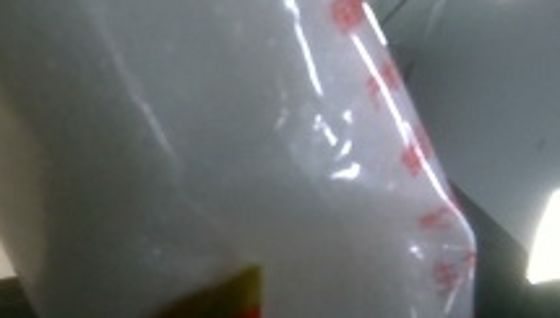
distance from the surface at (248, 69) to the bag at (178, 110) is roughly 9 millimetres
distance from the surface at (535, 175) to the surface at (392, 280) is roughly 3507 millimetres
distance from the surface at (550, 306) to the surface at (154, 238) is roughly 50 millimetres
distance from the surface at (82, 222) to the surface at (225, 233) is roughly 16 millimetres
Seen from the camera, the bag at (178, 110) lies at a depth of 58 millimetres.
From the viewpoint of this photo, the surface at (82, 222) is 60 millimetres away.
